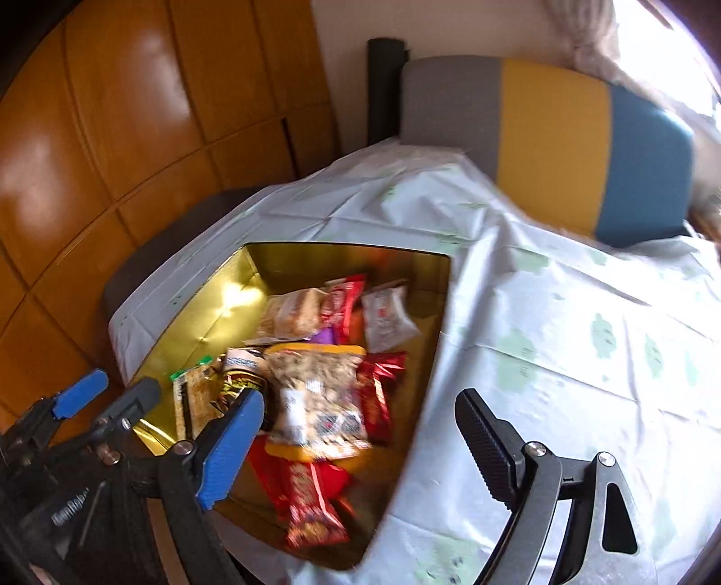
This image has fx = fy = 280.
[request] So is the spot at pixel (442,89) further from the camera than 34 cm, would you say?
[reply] Yes.
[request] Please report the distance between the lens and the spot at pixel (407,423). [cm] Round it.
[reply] Its depth is about 20 cm.
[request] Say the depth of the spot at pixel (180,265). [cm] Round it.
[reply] It's 46 cm away.
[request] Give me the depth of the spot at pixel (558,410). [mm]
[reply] 183 mm.
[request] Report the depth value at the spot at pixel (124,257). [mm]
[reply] About 622 mm.
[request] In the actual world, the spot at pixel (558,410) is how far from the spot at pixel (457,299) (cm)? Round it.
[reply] About 16 cm, straight-line.
